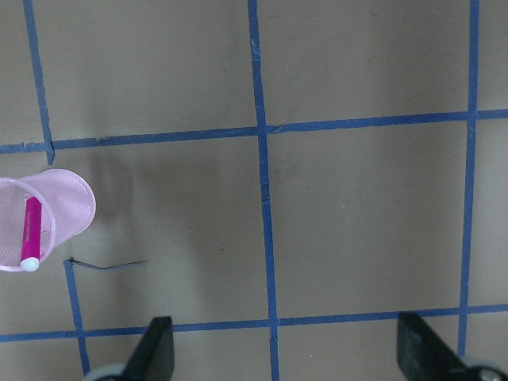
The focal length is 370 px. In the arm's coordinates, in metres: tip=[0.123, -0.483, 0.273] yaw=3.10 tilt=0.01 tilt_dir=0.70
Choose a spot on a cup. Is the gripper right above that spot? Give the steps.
Cup: at (59, 207)
Where the gripper would land: (268, 210)
Error right in the image ≈ -0.204 m
Error up in the image ≈ 0.023 m
Image right, in the arm's axes = (cos(yaw), sin(yaw)) = (cos(3.10), sin(3.10)) = (-0.999, 0.042)
Image up, in the arm's axes = (-sin(yaw), cos(yaw)) = (-0.042, -0.999)
Move = error right · image right + error up · image up = -0.204 · (-0.999, 0.042) + 0.023 · (-0.042, -0.999) = (0.203, -0.032) m
Goal = tip + move = (0.123, -0.483) + (0.203, -0.032) = (0.326, -0.515) m
Distance to move = √(0.203² + (-0.032)²) = 0.206 m
Lined up (within 0.02 m)? 0.206 ≥ 0.02, so no
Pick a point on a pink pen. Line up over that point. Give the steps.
Pink pen: at (29, 235)
Where the gripper would land: (268, 210)
Error right in the image ≈ -0.230 m
Error up in the image ≈ -0.002 m
Image right, in the arm's axes = (cos(yaw), sin(yaw)) = (cos(3.10), sin(3.10)) = (-0.999, 0.042)
Image up, in the arm's axes = (-sin(yaw), cos(yaw)) = (-0.042, -0.999)
Move = error right · image right + error up · image up = -0.230 · (-0.999, 0.042) + (-0.002) · (-0.042, -0.999) = (0.230, -0.008) m
Goal = tip + move = (0.123, -0.483) + (0.230, -0.008) = (0.353, -0.491) m
Distance to move = √(0.230² + (-0.008)²) = 0.230 m
Lined up to begin with (within 0.02 m)? 0.230 ≥ 0.02, so no
